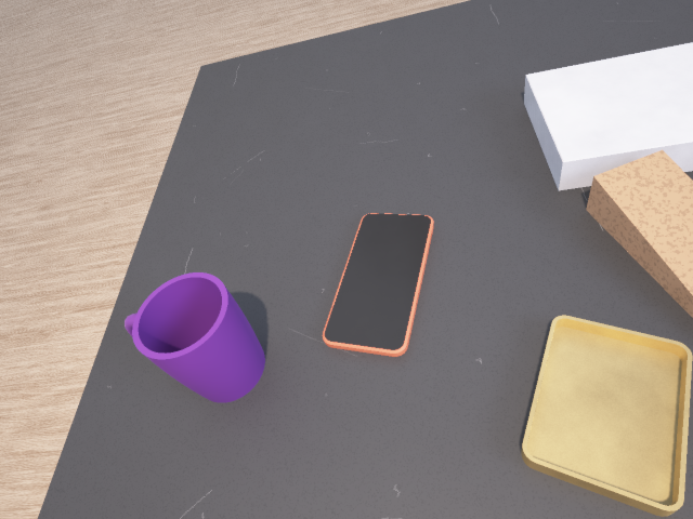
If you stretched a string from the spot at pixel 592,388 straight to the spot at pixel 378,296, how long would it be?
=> 17 cm
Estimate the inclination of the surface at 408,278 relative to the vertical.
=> 90°
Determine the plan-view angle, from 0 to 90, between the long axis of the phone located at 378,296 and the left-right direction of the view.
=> 74°
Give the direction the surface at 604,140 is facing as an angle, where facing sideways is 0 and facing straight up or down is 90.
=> 90°
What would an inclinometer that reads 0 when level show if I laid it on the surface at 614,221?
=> 90°
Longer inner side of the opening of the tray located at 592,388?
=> 10 cm
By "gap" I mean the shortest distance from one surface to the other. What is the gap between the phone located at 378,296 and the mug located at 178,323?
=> 5 cm
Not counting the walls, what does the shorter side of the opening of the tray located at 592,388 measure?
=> 8 cm
